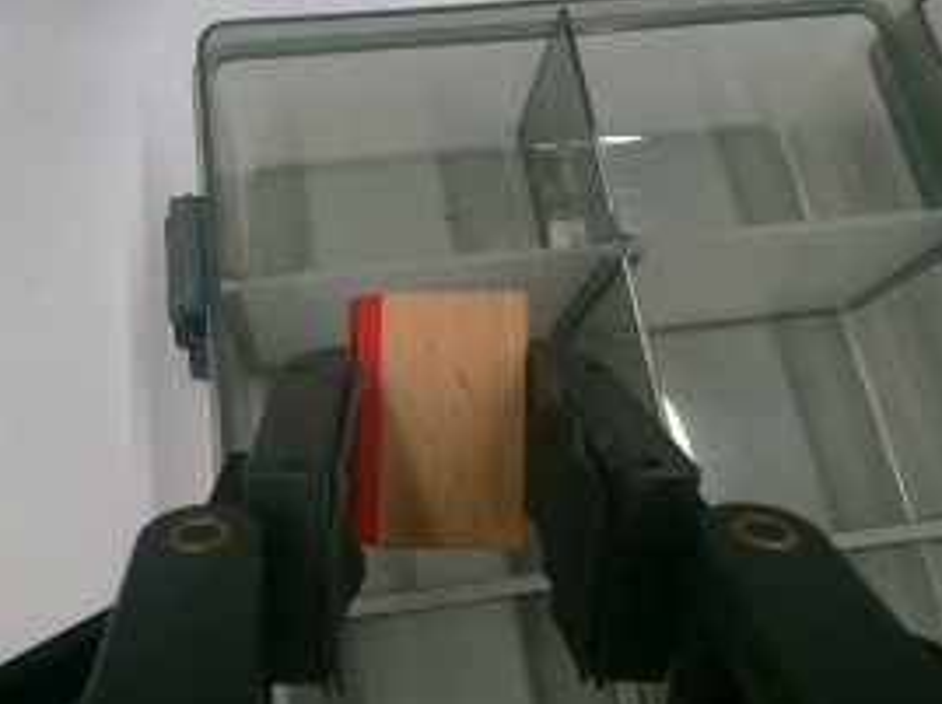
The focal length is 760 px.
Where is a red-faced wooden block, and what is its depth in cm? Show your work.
Pixel: (442, 418)
Edges: (437, 292), (437, 548)
Size in pixels = 548 - 292 = 256 px
True size: about 3.0 cm
Depth = focal length * true size / size in pixels = 760 * 3.0 / 256 = 8.9 cm
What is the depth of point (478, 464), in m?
0.09
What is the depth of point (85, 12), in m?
0.18
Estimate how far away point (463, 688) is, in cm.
13.7
